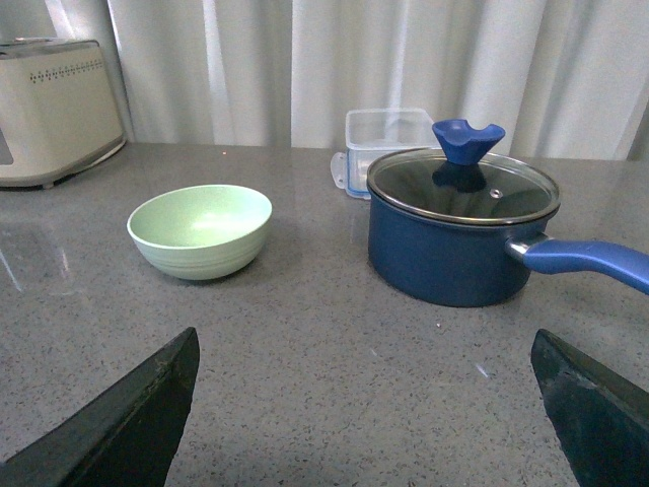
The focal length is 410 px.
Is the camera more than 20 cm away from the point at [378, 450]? yes
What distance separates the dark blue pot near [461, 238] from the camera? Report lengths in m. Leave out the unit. 0.309
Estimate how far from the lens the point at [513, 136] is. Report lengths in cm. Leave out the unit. 71.1
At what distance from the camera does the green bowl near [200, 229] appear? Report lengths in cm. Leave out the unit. 44.2
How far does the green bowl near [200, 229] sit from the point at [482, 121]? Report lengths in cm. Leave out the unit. 51.2
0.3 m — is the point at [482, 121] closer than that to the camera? no
